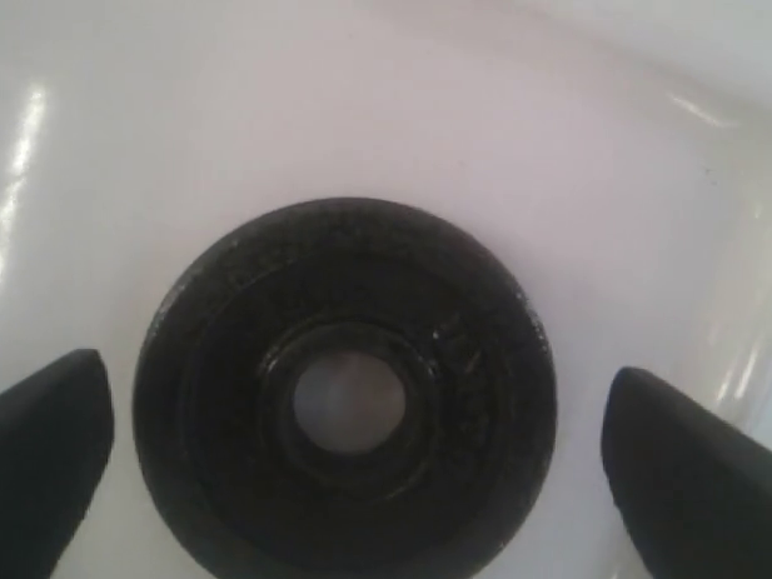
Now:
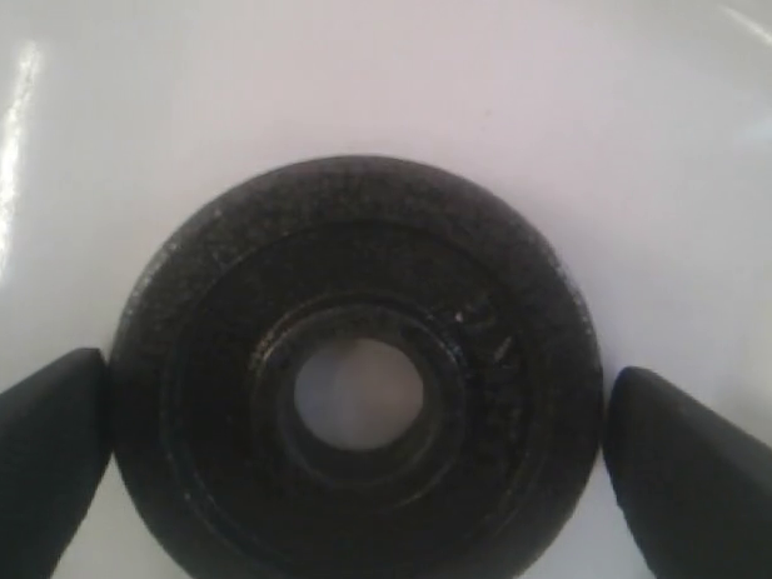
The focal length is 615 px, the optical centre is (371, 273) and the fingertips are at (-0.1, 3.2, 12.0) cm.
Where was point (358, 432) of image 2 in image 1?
[347, 439]
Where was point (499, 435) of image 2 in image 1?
[469, 438]
